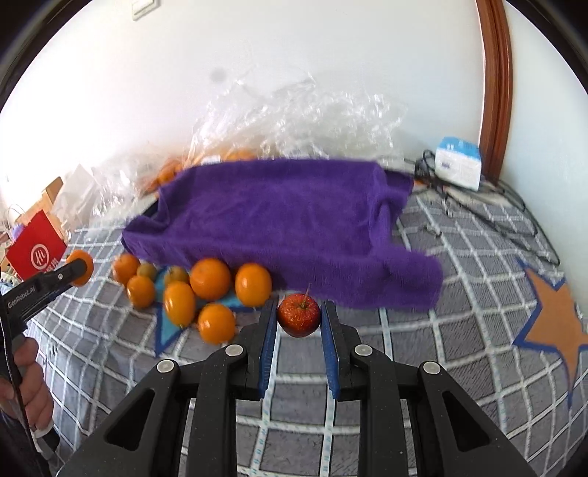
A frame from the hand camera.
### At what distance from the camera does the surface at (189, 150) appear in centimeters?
42.1

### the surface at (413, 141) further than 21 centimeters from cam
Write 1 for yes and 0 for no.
1

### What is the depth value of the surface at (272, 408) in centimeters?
12.5

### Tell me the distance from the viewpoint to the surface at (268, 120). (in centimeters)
39.3

